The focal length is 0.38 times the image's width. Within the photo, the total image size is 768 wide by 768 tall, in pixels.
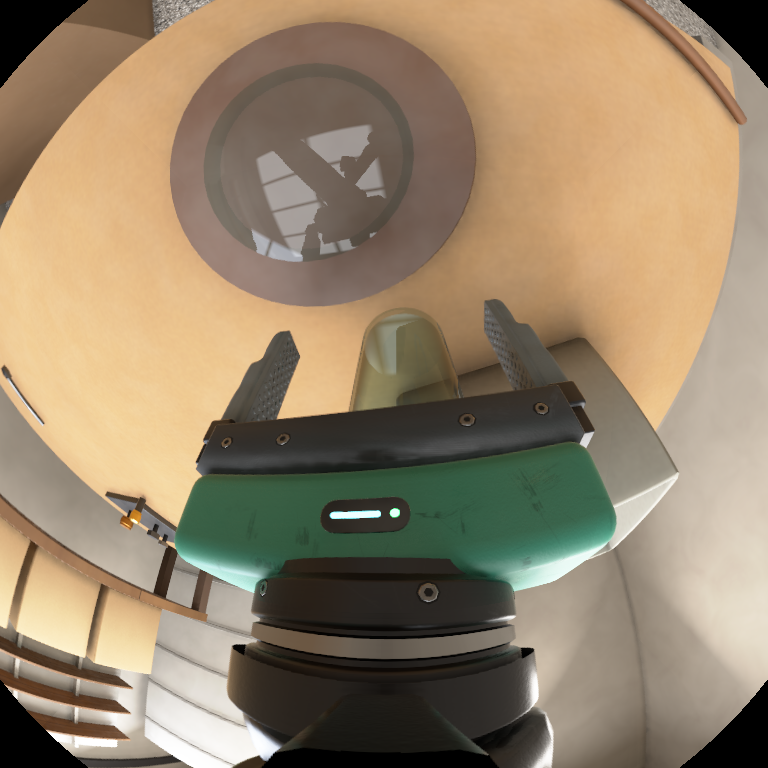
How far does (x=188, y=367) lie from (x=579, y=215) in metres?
0.386

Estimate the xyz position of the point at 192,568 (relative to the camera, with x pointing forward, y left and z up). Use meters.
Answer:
(1.494, 1.386, -1.335)

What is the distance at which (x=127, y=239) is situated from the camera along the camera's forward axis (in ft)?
0.542

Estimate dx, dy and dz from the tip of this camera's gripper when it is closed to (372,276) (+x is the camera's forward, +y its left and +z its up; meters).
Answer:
(0.014, 0.009, 0.037)

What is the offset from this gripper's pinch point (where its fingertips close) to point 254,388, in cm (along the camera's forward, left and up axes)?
(-3.9, 6.0, -3.3)

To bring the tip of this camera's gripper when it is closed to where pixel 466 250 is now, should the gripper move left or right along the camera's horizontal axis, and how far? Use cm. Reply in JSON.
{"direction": "right", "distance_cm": 5.8}

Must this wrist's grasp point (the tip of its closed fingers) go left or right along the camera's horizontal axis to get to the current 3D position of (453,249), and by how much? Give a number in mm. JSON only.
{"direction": "right", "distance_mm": 48}

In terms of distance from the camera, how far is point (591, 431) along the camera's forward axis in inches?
2.93

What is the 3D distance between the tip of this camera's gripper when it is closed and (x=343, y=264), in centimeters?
5.2

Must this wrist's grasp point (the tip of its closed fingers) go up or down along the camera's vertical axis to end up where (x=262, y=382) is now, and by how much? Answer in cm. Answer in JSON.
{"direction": "down", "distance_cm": 3.1}

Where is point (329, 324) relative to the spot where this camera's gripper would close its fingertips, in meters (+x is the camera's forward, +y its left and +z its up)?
(0.071, 0.046, 0.017)

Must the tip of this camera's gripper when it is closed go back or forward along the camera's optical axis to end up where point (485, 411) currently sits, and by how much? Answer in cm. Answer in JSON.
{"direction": "back", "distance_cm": 8.9}

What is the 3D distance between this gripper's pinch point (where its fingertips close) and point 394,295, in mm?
66

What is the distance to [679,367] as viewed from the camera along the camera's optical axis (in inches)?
9.93

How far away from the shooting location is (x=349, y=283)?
0.588ft

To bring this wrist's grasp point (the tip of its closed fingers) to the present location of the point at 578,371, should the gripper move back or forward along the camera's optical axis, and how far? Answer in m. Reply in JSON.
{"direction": "forward", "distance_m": 0.044}

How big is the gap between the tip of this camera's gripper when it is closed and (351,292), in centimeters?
4.2

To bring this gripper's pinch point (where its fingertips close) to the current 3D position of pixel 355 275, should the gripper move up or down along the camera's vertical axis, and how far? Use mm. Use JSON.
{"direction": "up", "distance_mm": 37}

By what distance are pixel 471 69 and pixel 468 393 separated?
0.827 ft

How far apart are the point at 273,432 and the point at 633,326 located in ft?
1.089
